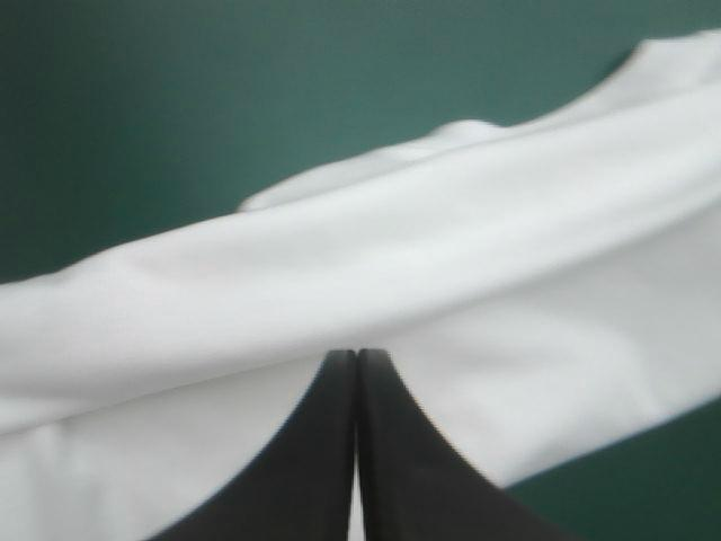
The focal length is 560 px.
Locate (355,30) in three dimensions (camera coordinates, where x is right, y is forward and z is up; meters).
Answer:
(0.000, 0.239, 0.090)

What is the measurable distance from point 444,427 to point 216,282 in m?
0.112

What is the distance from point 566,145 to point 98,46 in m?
0.200

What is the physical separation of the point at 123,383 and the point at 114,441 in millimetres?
21

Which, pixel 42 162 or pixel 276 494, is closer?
pixel 276 494

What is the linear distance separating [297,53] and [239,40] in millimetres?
24

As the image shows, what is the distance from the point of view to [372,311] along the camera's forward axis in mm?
231

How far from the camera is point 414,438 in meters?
0.081

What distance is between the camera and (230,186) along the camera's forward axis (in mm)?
228

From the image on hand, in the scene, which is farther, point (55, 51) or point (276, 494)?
point (55, 51)

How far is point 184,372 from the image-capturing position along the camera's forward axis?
21.9cm

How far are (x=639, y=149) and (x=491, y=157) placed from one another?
6.8cm

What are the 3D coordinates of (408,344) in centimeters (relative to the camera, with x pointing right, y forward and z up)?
(2.2, 23.4, -4.3)

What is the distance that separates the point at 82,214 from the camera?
0.219 meters

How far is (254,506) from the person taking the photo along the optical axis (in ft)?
0.211

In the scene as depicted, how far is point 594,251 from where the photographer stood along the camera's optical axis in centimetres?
24.8

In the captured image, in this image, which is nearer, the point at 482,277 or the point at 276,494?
the point at 276,494

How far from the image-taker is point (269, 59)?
0.233 m

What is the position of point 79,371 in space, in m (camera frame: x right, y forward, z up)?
(-0.105, 0.213, -0.049)

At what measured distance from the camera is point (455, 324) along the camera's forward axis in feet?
0.776

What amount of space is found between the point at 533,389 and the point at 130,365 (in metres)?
0.165
